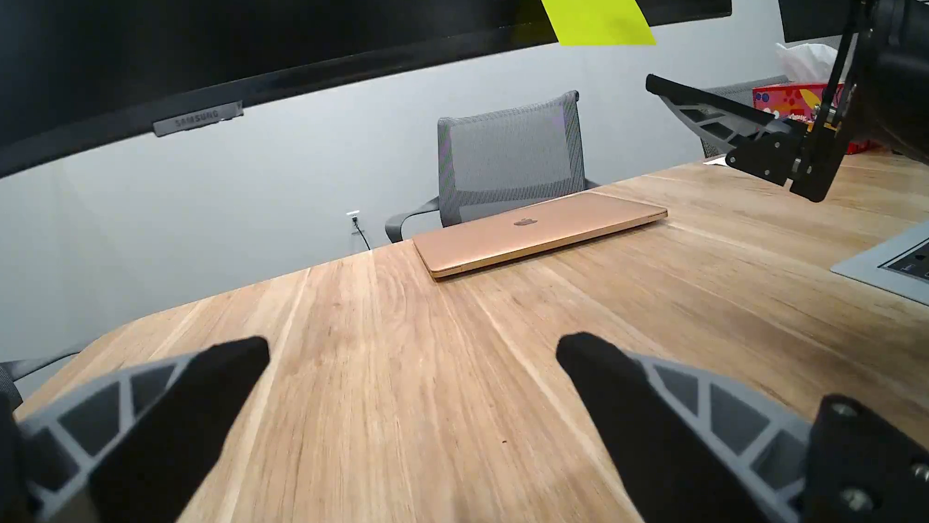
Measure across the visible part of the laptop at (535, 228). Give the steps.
Actual size ≈ 30.7 cm
Edges: (422, 258), (636, 202)
Size in pixels = √((636 − 422)² + (258 − 202)²) = 221 px
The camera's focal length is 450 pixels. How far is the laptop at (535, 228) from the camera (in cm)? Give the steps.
Distance from the camera = focal length × actual size ÷ size in pixels = 450 × 30.7 ÷ 221 = 62.5 cm
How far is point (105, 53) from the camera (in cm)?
20.7
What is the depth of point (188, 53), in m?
0.221
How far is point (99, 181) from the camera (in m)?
2.248
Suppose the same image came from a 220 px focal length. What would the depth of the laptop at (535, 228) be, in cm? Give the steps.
Distance from the camera = focal length × actual size ÷ size in pixels = 220 × 30.7 ÷ 221 = 30.6 cm
